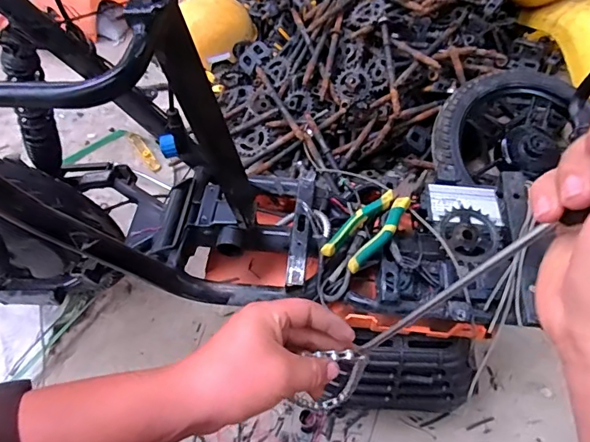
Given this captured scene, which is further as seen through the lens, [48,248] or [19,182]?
[48,248]

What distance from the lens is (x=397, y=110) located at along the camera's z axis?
998 millimetres

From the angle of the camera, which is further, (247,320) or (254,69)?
(254,69)

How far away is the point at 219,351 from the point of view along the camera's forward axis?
1.041ft

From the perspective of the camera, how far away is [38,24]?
19.76 inches

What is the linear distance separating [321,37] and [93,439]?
1.06m

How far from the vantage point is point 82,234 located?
18.93 inches

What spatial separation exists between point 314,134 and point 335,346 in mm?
729

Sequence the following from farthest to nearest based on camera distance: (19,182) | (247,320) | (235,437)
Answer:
1. (235,437)
2. (19,182)
3. (247,320)

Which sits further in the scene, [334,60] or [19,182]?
[334,60]

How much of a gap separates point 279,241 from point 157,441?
0.38 meters

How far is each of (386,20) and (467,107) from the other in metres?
0.30

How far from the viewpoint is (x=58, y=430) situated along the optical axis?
0.847ft

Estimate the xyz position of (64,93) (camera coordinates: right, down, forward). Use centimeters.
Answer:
(-16.5, -9.2, 32.2)

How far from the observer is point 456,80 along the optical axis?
102.9 cm

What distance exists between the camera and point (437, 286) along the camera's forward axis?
59.0 centimetres

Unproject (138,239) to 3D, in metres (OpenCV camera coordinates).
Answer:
(-0.227, 0.027, 0.652)

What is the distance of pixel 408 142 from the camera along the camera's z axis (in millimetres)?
1049

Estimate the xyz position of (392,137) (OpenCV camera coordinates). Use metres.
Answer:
(0.230, -0.197, 1.060)

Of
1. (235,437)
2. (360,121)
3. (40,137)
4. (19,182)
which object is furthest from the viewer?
(360,121)

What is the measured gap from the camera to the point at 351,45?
3.622ft

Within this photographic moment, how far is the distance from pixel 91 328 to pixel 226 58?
2.669 feet

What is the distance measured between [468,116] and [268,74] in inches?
20.01
